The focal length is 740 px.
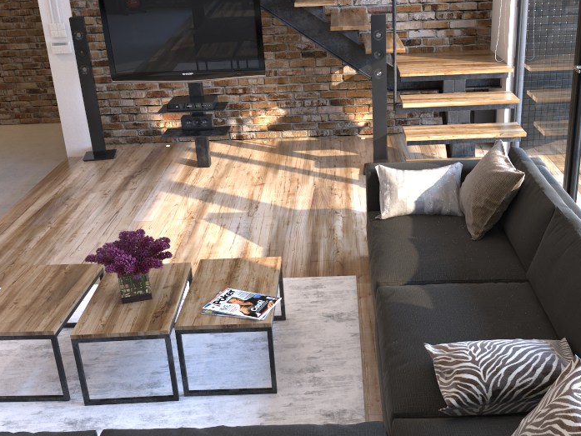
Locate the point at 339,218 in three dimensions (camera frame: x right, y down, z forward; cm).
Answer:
(33, 1, 500)

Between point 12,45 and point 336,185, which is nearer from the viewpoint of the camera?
point 336,185

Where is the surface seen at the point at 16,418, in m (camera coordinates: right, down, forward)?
(-1.14, 0.84, 3.13)

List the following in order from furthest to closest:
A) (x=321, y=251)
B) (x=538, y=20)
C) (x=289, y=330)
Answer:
(x=538, y=20)
(x=321, y=251)
(x=289, y=330)

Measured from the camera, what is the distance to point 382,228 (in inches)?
152

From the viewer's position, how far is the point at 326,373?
10.8ft

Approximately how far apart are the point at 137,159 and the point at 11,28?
3042mm

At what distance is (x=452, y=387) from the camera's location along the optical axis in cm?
237

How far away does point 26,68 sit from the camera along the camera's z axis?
864 centimetres

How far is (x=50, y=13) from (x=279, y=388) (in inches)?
187

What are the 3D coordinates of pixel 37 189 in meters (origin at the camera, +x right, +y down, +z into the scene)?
(-2.09, -0.23, 6.27)

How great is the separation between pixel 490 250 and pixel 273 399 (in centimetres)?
127

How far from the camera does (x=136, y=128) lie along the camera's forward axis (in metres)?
6.99

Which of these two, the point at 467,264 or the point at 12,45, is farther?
the point at 12,45

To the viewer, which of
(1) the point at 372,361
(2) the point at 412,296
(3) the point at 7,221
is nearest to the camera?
(2) the point at 412,296

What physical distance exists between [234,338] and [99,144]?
3.58 m

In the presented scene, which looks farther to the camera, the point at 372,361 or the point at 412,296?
the point at 372,361

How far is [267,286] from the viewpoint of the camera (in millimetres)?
3341

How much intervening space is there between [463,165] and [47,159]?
477cm

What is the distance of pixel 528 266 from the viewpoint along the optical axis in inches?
129

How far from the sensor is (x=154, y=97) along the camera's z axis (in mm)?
6870

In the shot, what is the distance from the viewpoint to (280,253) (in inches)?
179

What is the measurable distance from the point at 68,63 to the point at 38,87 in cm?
210
